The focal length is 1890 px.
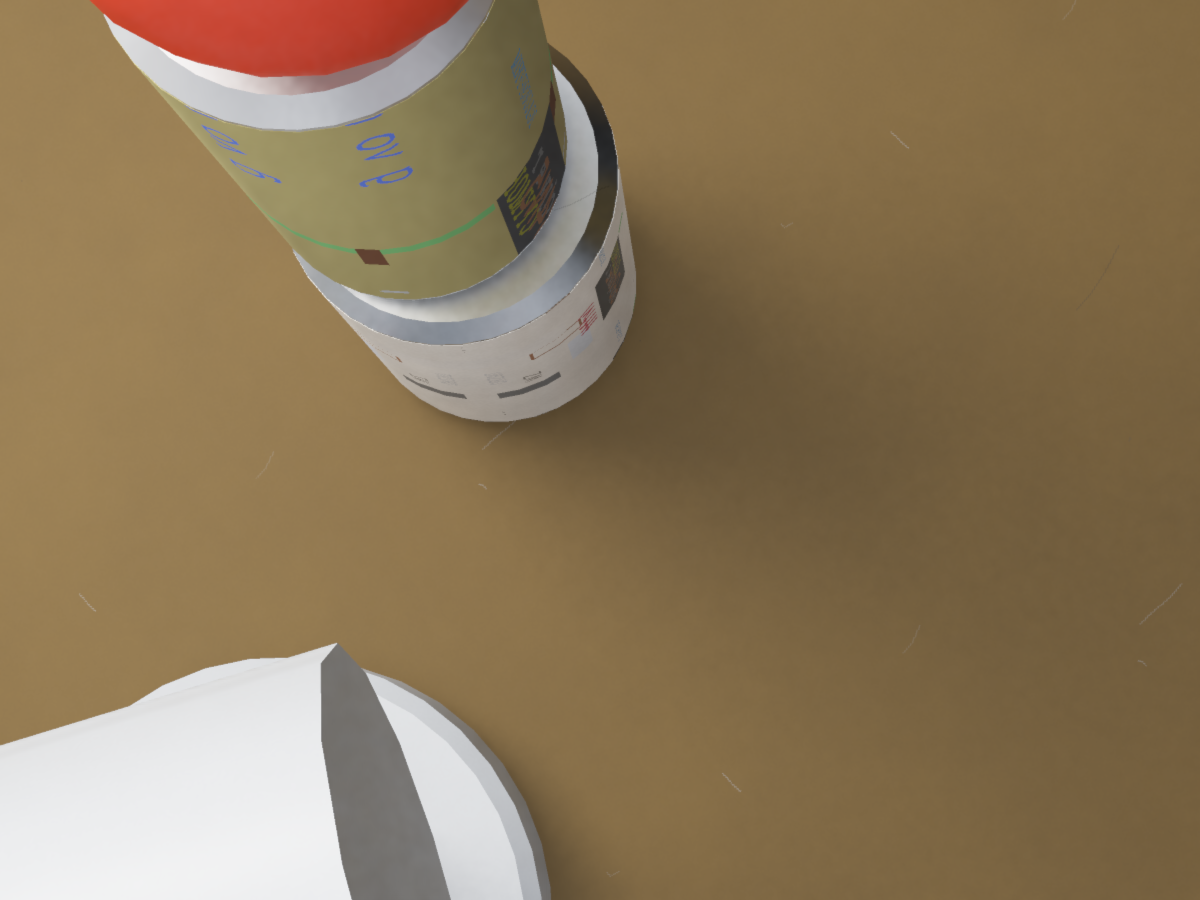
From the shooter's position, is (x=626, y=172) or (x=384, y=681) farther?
(x=626, y=172)

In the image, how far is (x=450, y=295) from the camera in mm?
402

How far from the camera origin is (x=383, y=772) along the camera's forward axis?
359 mm

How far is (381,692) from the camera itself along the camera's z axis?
466mm

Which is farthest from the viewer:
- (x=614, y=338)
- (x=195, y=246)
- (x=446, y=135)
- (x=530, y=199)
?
(x=195, y=246)

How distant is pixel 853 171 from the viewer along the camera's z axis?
0.514 metres

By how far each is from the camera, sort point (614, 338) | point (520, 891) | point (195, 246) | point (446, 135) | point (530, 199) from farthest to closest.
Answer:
point (195, 246) > point (614, 338) > point (520, 891) > point (530, 199) > point (446, 135)

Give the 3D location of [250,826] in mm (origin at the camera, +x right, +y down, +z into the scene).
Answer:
(-56, 60, 304)

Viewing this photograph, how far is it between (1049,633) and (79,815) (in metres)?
0.272

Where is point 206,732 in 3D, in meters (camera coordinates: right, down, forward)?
(-0.067, 0.048, 0.321)

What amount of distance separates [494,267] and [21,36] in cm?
21.4

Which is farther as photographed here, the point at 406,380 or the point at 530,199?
the point at 406,380

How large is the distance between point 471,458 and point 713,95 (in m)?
0.120

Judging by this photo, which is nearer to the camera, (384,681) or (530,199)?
(530,199)

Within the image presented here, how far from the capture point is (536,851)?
0.471 meters

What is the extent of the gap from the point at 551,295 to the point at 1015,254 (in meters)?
0.162

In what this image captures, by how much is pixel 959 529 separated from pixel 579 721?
112 mm

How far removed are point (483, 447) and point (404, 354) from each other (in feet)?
0.285

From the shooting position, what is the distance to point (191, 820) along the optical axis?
30.7cm

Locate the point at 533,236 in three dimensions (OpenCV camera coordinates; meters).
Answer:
(-0.014, -0.045, 0.396)

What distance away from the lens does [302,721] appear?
12.46 inches

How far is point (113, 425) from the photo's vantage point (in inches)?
20.28

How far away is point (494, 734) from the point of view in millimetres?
497
